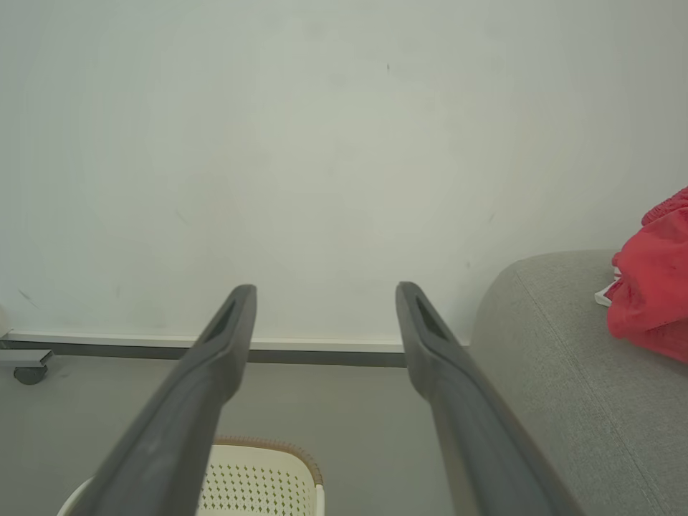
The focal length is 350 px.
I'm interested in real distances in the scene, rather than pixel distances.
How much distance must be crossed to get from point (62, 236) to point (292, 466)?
2.174 feet

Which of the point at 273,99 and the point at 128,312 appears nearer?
the point at 273,99

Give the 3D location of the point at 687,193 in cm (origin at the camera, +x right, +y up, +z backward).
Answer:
(30.1, 5.7, -30.6)

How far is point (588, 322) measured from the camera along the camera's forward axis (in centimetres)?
36.0

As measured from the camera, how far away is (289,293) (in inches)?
28.19

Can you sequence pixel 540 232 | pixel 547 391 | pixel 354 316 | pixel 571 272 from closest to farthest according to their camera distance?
1. pixel 547 391
2. pixel 571 272
3. pixel 540 232
4. pixel 354 316

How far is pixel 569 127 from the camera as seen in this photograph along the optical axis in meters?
0.544

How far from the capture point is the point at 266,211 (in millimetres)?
650

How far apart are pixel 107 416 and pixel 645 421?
0.854m

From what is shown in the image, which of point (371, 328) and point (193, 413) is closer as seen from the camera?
point (193, 413)

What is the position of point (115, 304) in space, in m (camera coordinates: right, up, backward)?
(-0.511, -0.105, -0.769)

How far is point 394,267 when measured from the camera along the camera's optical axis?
0.669m

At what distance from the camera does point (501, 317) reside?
0.468 metres

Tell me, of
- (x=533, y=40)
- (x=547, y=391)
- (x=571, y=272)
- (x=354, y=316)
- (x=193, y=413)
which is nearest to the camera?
(x=193, y=413)

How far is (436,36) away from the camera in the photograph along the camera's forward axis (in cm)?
52.0

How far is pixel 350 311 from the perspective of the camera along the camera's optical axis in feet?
2.359

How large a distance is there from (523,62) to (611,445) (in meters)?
0.500

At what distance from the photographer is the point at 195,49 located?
0.561 metres

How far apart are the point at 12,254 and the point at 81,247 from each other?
18.0 cm

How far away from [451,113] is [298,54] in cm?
24.7

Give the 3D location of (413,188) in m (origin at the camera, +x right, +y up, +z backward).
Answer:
(0.118, 0.117, -0.606)

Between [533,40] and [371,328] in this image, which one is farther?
[371,328]

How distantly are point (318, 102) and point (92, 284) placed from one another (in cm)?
62.1
